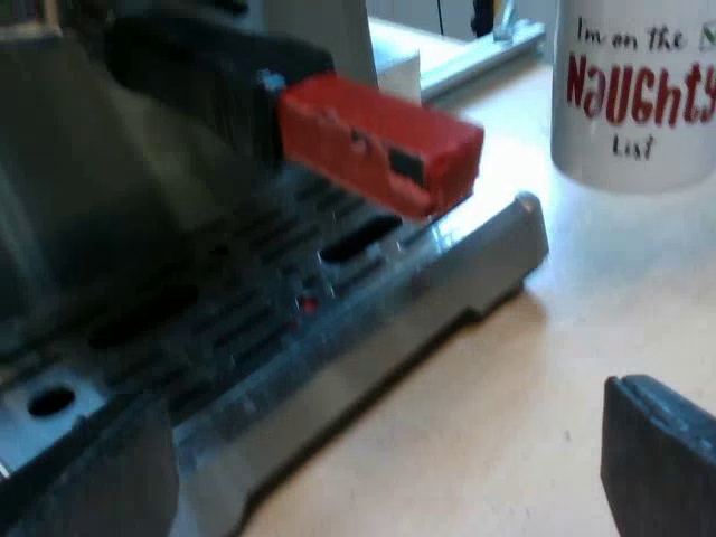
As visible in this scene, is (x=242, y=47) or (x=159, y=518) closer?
(x=159, y=518)

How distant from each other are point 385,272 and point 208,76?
0.586 ft

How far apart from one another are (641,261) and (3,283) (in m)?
0.360

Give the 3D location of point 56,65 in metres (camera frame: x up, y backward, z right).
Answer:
(0.092, -0.286, -0.130)

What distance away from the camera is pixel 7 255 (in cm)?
30.5

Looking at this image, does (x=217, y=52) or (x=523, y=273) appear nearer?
(x=217, y=52)

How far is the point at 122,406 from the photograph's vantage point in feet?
0.359

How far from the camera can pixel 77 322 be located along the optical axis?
1.060ft

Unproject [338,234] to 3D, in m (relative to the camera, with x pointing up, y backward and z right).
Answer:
(0.028, -0.375, -0.016)

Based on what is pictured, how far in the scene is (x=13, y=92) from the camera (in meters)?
0.280

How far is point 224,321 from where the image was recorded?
1.050 feet

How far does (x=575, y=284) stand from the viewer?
1.369ft

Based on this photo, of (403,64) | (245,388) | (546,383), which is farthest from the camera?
(403,64)

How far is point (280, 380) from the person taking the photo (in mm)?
295

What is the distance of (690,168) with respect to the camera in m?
0.352

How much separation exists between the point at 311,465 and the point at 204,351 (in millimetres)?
73

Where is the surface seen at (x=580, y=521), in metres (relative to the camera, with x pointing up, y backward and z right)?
(-0.100, -0.288, 0.090)

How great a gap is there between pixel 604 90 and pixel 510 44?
37.6 cm

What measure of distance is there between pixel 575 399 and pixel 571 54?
0.172 m

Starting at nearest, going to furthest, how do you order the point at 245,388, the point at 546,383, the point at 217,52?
the point at 217,52, the point at 245,388, the point at 546,383

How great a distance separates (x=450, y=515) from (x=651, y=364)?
0.144 metres

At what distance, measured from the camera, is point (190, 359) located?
0.983 feet
